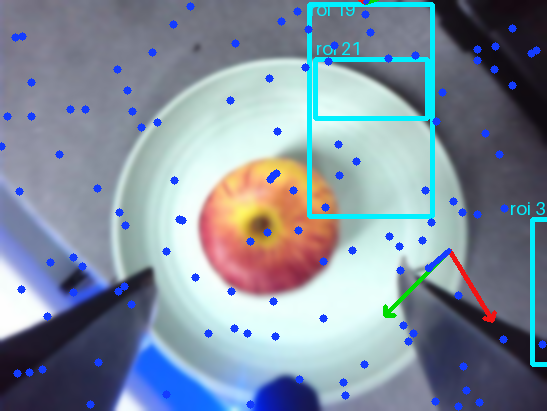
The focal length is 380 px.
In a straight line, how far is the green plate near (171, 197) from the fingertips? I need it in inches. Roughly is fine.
5 inches, roughly.
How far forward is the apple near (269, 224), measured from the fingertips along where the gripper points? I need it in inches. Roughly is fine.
2 inches in the pointing direction.
